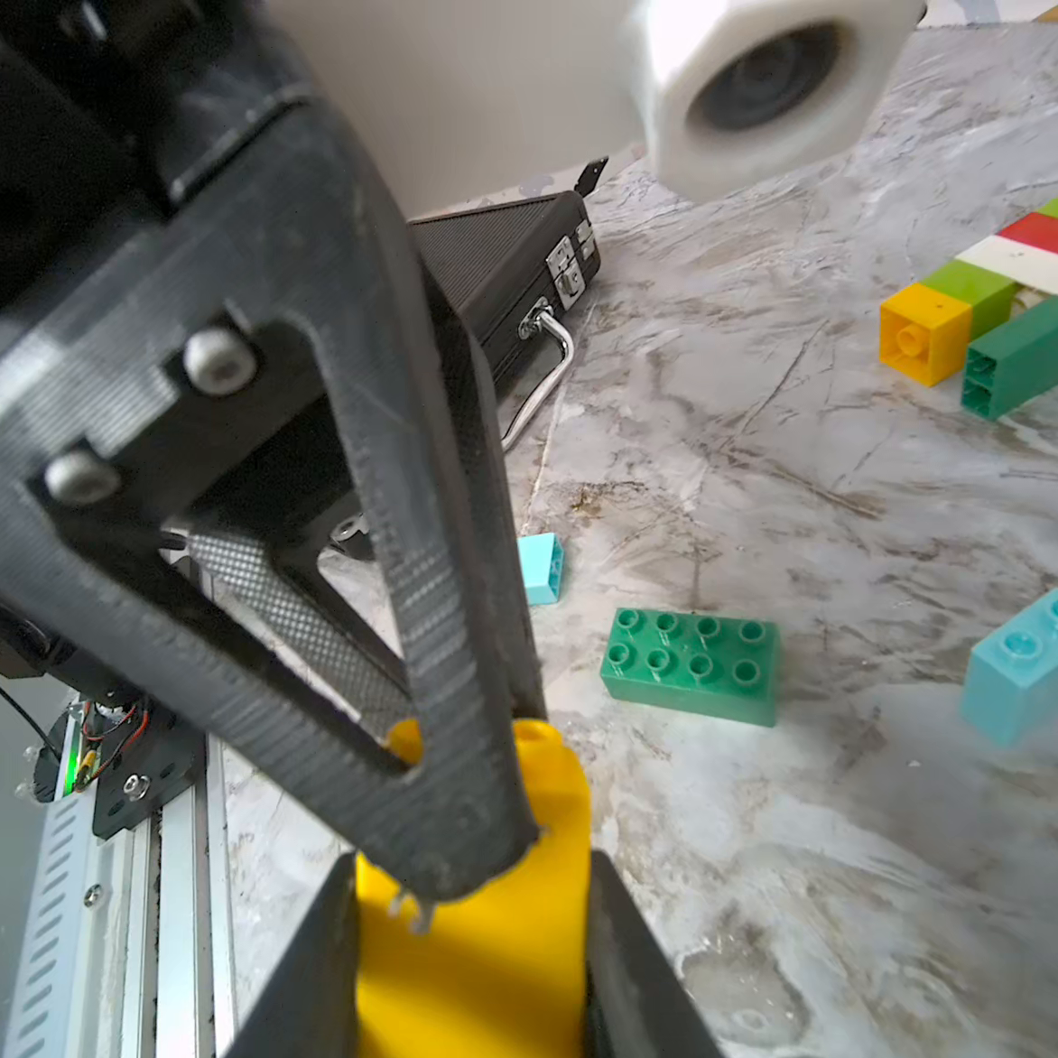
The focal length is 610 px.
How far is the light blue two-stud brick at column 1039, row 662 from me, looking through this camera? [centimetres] 17.2 centimetres
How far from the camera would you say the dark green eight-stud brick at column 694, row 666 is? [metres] 0.236 metres
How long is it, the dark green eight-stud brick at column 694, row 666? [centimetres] 6.4 centimetres
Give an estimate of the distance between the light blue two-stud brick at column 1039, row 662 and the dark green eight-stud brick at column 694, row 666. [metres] 0.099 metres
